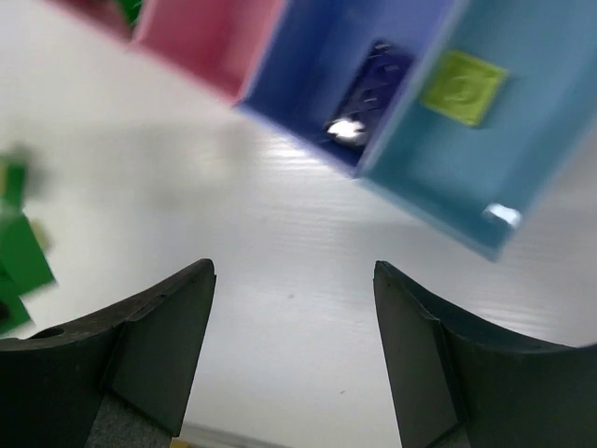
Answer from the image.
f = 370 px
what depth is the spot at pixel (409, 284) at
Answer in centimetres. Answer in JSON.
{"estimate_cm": 11.4}

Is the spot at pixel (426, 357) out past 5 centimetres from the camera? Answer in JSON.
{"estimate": true}

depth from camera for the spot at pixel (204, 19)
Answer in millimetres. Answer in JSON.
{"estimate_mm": 237}

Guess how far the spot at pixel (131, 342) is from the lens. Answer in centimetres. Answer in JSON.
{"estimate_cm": 8.1}

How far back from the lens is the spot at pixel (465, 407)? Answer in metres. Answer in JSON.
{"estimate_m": 0.064}

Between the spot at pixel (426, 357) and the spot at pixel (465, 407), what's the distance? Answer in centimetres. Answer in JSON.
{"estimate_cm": 2.0}

